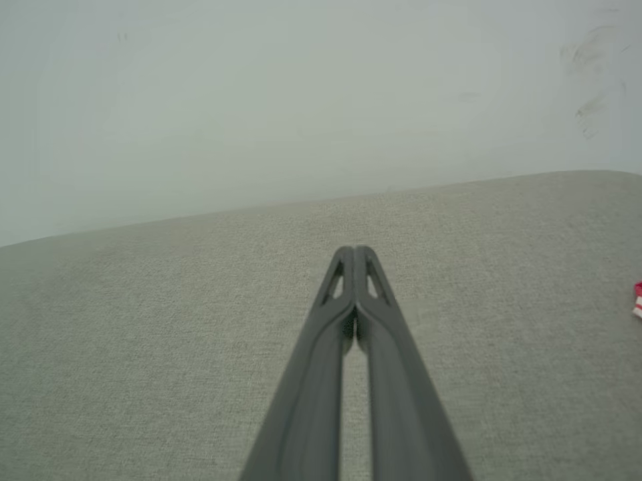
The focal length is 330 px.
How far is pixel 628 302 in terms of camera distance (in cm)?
21.1

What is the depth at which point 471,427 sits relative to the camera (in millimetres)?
173

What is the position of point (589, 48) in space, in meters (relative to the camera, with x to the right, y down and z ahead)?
(0.419, -0.302, 0.462)

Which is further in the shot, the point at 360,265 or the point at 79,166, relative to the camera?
the point at 79,166

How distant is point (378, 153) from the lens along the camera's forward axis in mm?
600

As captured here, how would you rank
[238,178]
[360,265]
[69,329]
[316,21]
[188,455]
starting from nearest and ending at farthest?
[360,265], [188,455], [69,329], [316,21], [238,178]

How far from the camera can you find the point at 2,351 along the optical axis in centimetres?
31.2

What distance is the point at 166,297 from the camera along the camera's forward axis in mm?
326

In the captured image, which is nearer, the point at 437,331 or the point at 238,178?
the point at 437,331

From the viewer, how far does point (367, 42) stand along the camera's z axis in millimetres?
506

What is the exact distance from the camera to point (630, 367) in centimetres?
17.6

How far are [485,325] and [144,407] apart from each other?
0.786ft

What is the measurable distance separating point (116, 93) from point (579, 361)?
753mm

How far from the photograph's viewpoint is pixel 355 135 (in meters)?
0.588

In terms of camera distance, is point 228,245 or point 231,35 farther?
point 231,35

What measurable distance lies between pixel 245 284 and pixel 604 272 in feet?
1.000

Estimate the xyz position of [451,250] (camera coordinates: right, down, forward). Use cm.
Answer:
(12.1, 0.9, 29.6)

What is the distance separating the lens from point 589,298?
221 millimetres

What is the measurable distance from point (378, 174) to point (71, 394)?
53.0 centimetres

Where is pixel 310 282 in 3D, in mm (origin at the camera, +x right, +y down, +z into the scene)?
(-9, 38, 298)

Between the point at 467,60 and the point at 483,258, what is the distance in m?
0.387

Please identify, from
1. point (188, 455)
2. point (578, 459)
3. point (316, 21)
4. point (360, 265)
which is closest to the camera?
point (360, 265)

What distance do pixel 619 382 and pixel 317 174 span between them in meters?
0.543
